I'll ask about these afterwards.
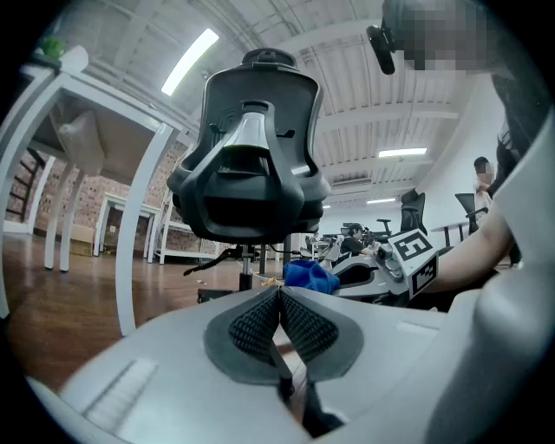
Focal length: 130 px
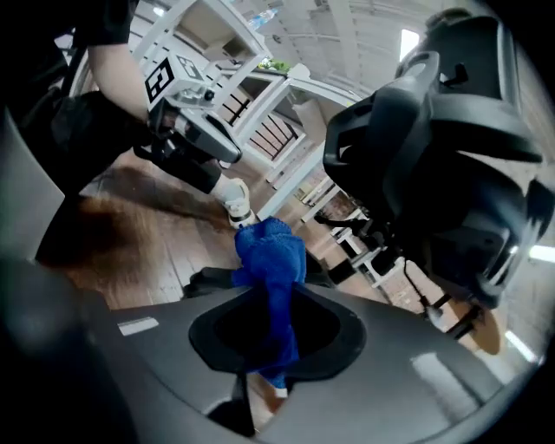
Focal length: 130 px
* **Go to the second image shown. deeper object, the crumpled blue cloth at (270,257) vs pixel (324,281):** Pixel (324,281)
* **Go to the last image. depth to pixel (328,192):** 257cm
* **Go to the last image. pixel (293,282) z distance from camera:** 10cm
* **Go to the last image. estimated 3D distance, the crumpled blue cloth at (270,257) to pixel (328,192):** 273cm
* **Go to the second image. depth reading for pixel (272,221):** 12cm
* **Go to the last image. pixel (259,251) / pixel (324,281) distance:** 28cm
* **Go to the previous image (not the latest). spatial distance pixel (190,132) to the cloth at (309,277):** 364cm
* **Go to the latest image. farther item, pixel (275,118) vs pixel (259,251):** Pixel (275,118)
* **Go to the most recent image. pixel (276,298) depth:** 9cm
